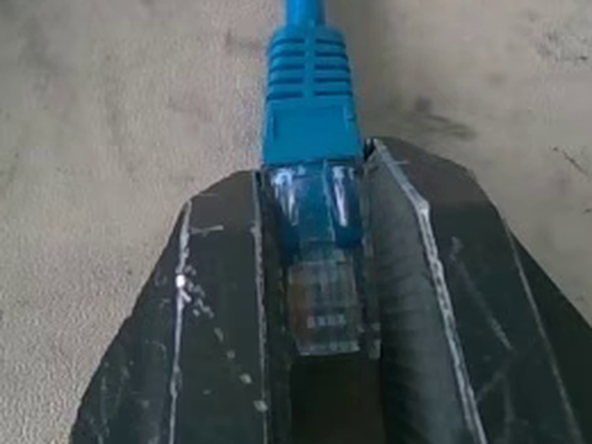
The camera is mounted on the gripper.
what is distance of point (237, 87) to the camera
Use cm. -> around 10.9 cm
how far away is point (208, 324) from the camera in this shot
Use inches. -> around 2.8 in
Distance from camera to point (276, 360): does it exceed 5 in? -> no
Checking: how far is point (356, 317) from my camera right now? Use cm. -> around 8.9 cm
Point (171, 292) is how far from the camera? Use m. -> around 0.076 m
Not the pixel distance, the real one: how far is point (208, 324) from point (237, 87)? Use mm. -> around 45 mm
